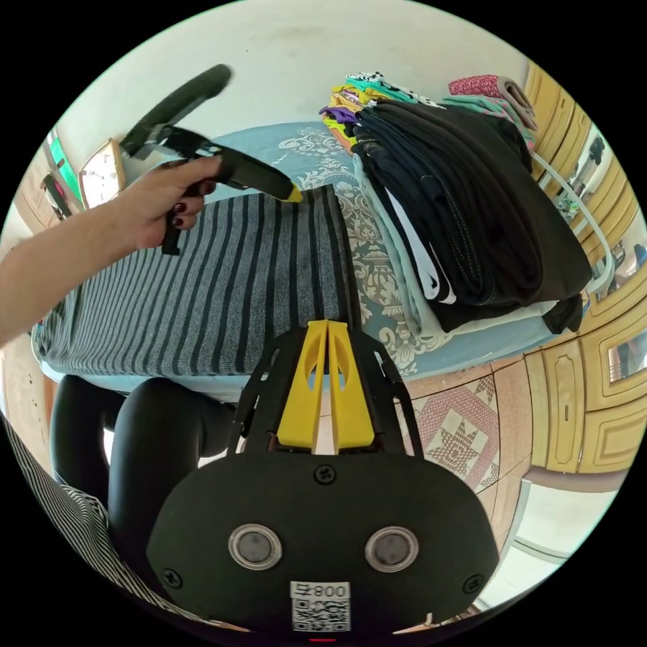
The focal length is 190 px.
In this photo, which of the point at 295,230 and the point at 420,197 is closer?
the point at 420,197

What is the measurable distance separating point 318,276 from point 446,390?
1.023 m

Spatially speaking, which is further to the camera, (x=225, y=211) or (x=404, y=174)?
(x=225, y=211)

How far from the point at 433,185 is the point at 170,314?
41.9 cm

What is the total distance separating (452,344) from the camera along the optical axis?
280mm

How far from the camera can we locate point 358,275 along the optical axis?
0.975 ft

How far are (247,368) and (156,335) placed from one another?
18.3 centimetres

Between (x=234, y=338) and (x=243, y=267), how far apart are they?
0.118 meters

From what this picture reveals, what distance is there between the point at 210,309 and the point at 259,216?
0.188 meters

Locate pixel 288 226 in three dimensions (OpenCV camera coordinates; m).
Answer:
(-0.065, -0.173, 0.292)

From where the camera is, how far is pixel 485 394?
0.868 metres

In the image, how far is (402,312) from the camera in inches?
10.80

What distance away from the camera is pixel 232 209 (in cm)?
29.6

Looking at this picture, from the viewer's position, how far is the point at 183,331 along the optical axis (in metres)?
0.233

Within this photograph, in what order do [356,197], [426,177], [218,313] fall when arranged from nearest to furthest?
[426,177] → [218,313] → [356,197]

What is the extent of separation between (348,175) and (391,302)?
15.22 inches

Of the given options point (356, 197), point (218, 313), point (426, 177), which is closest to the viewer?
point (426, 177)

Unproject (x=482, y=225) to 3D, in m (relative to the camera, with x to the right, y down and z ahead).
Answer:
(0.168, -0.112, 0.146)

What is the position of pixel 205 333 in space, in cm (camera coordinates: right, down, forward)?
(-16.8, 0.6, 23.1)

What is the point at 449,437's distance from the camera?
2.674 feet

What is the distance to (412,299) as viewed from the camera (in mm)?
256

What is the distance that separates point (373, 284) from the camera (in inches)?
11.51
